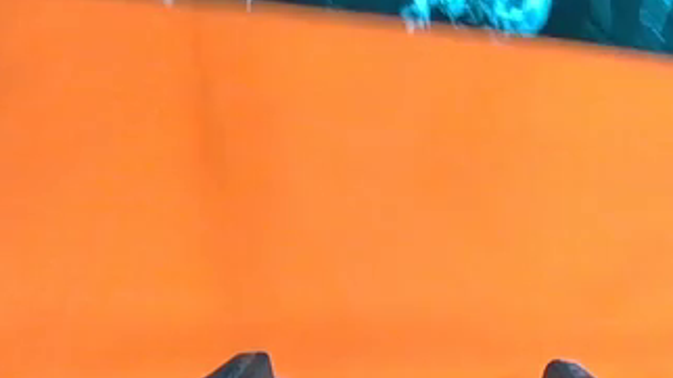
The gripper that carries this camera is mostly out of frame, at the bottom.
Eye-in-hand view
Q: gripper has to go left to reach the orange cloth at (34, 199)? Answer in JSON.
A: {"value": true}
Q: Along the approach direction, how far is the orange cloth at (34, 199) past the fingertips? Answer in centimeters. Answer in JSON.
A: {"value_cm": 9.7}
